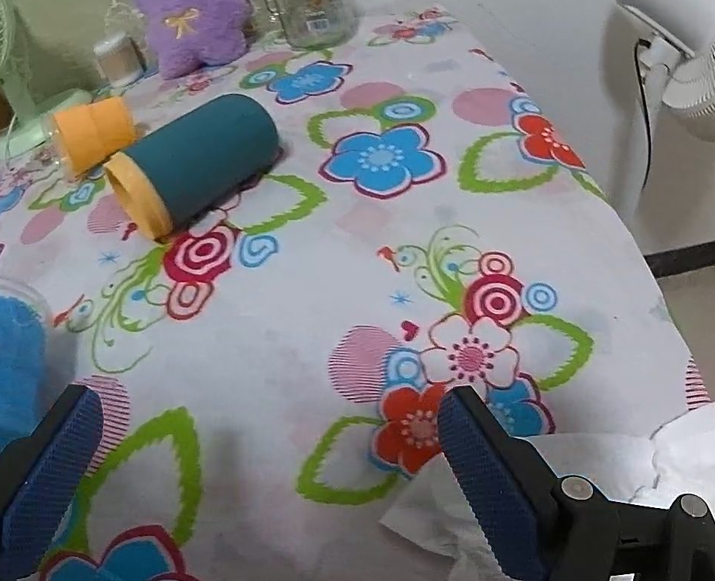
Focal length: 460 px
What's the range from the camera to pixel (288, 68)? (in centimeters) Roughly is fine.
It's 45 cm away.
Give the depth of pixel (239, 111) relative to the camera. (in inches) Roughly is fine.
Depth: 11 in.
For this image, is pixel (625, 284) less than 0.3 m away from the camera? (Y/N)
Y.
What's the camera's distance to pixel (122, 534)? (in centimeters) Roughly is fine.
It's roughly 15 cm from the lens.
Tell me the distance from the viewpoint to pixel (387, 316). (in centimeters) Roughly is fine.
It's 21 cm away.
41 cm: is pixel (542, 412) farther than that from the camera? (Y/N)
N.
